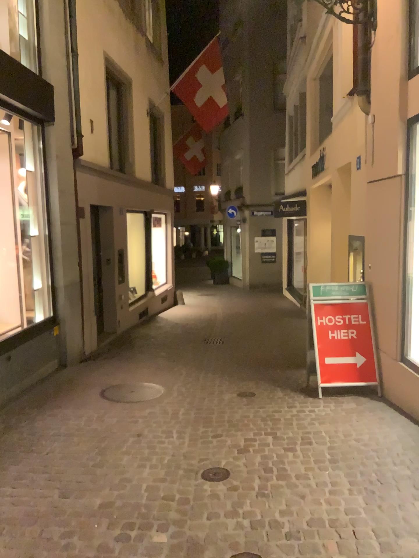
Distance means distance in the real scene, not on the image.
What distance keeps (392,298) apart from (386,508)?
7.24 ft

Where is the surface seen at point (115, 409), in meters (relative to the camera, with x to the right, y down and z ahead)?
(-0.90, 1.32, 4.52)

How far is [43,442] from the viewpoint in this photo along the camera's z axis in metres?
3.78

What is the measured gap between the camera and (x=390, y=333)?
14.8 ft

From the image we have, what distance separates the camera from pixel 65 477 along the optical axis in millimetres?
3221

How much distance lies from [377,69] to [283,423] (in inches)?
130

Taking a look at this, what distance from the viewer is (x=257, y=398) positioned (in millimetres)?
4746

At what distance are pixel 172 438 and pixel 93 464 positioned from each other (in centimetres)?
70

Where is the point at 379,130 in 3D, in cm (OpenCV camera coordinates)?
(160, -133, 437)

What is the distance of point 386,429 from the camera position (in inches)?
150

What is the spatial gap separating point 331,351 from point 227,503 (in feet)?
7.78

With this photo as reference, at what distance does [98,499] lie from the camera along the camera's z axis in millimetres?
2951

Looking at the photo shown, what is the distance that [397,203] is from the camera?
4.32m

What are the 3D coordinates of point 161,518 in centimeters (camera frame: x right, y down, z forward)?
(-28, 145, 275)

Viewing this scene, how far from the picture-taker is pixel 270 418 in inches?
166

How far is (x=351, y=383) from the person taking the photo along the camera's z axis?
483 centimetres

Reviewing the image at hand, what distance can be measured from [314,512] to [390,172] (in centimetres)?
301
